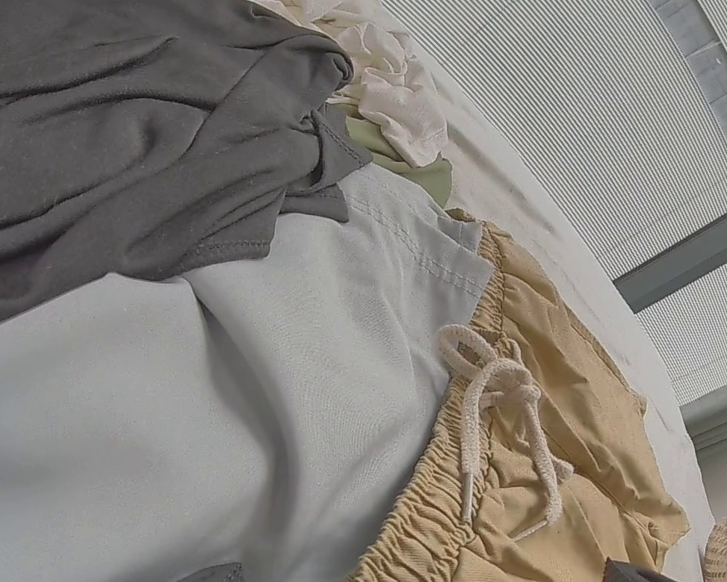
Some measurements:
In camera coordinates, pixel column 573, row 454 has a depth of 8.3 inches.
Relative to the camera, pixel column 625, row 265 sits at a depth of 51.8 inches.
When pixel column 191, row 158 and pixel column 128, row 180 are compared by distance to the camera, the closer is pixel column 128, row 180.
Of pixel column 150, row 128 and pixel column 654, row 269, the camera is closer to pixel column 150, row 128.
